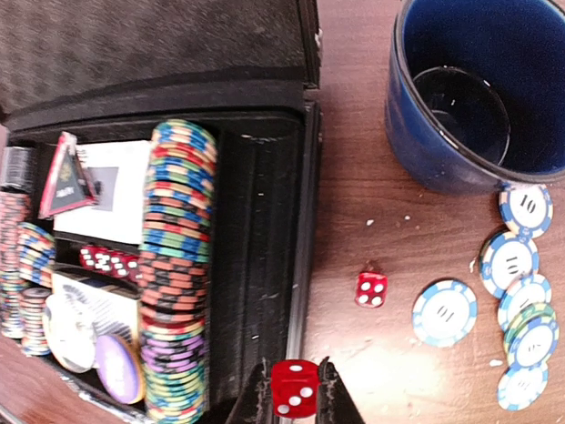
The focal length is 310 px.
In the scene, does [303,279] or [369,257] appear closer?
[303,279]

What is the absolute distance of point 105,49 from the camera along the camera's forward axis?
14.1 cm

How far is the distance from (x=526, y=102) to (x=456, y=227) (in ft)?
0.268

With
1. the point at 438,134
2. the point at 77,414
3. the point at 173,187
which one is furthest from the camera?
the point at 77,414

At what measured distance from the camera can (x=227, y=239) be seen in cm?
17.3

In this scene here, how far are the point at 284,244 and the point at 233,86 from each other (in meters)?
0.088

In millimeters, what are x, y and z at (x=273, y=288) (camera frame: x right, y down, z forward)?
(-5, 43, 170)

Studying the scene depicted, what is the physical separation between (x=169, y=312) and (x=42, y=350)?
15.8 cm

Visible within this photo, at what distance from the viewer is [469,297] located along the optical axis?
150 millimetres

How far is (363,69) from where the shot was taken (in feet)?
0.565

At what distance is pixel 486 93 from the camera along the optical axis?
143mm

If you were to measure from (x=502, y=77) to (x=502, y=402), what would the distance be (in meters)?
0.201

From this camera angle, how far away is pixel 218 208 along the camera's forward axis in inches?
6.67

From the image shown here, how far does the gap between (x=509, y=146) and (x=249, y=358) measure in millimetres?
200

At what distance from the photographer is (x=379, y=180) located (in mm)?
168

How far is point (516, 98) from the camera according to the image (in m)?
0.127

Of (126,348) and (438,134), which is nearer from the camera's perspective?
(438,134)

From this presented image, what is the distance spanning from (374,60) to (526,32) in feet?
0.316

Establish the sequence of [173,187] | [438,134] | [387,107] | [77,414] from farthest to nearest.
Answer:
[77,414]
[173,187]
[387,107]
[438,134]

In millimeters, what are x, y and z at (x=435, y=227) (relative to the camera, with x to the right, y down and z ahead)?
(86, 9, 160)

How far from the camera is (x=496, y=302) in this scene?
0.148 meters

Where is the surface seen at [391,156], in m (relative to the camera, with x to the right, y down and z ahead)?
(0.062, -0.032, 0.167)

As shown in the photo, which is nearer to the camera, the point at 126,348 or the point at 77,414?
the point at 126,348
